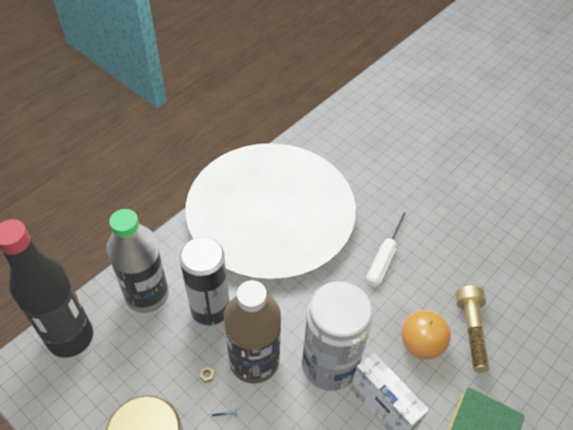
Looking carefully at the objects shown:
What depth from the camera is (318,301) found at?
0.650 metres

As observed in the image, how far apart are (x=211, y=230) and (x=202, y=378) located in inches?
8.67

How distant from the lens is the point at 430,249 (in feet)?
2.880

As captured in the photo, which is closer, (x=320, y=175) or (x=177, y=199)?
(x=320, y=175)

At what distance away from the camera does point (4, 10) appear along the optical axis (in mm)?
2204

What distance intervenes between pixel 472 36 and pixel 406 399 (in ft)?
2.590

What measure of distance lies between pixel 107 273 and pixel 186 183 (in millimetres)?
913

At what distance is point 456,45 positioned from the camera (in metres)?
1.164

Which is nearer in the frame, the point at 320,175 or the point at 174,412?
the point at 174,412

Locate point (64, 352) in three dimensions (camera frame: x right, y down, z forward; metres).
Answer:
(-0.275, 0.170, 0.752)

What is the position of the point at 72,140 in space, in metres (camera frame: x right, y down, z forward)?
(-0.642, -0.225, 1.825)

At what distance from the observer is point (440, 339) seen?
73.7 centimetres

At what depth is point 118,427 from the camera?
68.0 cm

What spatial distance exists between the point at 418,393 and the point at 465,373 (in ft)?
0.224

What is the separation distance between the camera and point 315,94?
1.974 m

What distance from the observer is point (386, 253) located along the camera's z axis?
33.41 inches

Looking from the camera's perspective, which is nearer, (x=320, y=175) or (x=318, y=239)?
(x=318, y=239)

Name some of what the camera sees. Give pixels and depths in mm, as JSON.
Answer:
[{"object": "screwdriver", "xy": [382, 259], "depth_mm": 842}, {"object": "plate", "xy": [272, 210], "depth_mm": 909}]
